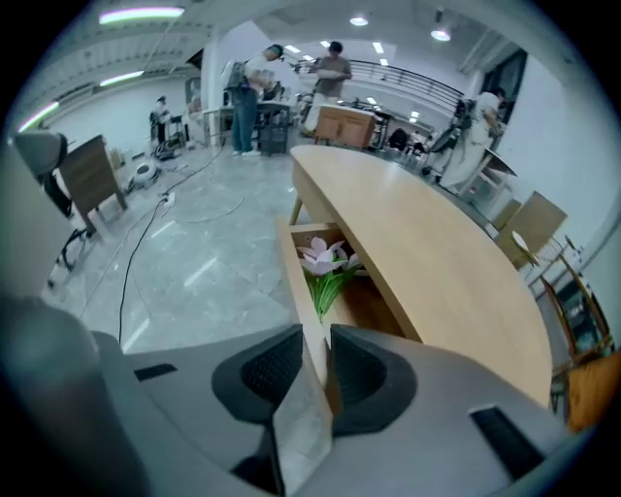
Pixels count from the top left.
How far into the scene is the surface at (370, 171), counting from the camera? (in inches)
15.0 in

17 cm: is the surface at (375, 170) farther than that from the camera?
yes

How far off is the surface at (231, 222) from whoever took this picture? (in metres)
0.803 m

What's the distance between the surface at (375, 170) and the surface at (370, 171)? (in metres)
0.051 m

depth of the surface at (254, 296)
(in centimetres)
54.0 cm

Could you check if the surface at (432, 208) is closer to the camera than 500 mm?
yes

